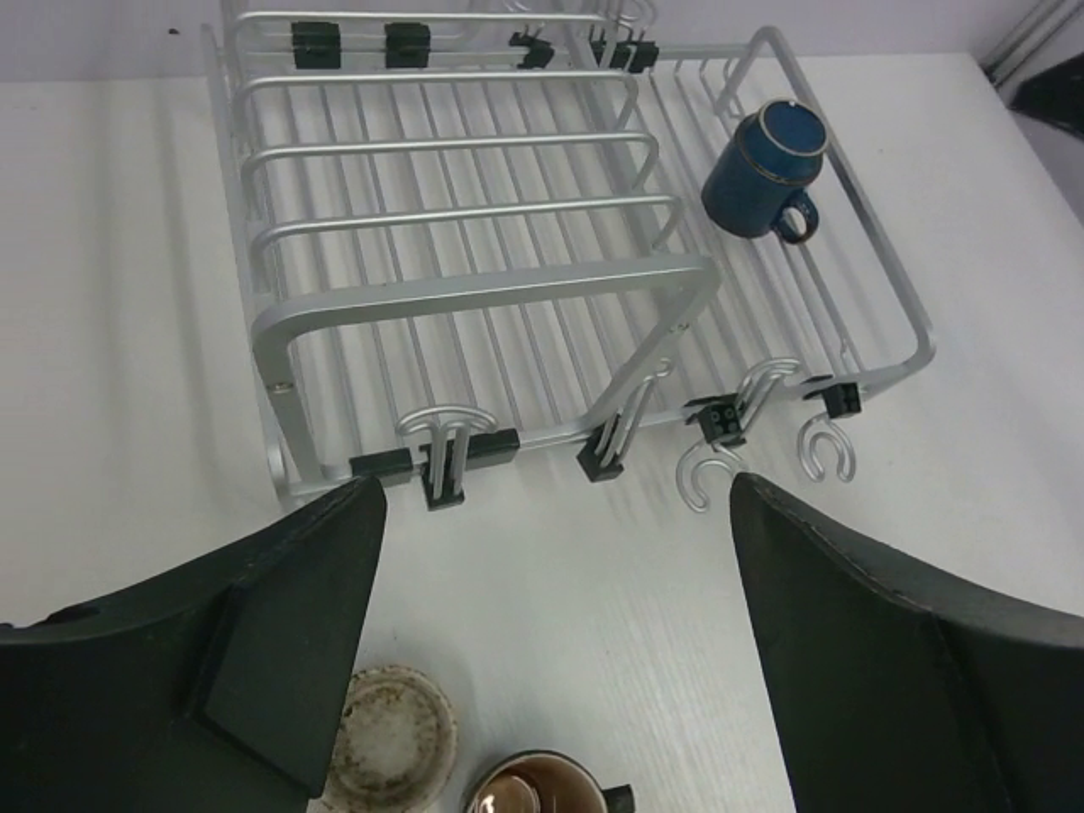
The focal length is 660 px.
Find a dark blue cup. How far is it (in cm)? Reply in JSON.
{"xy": [773, 156], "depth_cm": 42.8}
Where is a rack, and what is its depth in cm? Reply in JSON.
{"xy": [622, 312], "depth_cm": 49.7}
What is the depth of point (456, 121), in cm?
52.8
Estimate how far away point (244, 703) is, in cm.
8.6
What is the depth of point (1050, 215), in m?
0.665
